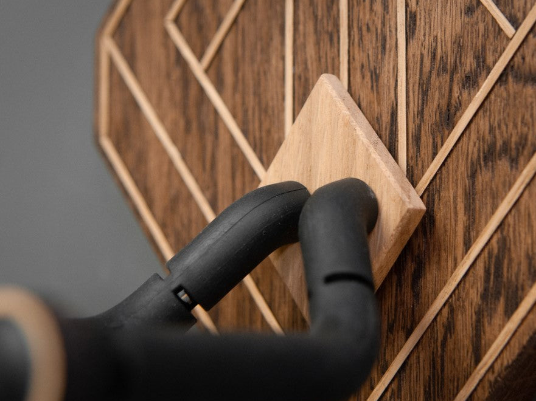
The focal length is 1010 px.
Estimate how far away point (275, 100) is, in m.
0.280
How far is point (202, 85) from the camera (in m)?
0.299
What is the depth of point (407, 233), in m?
0.243
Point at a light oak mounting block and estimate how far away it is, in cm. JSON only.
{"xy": [338, 158], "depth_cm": 25.1}
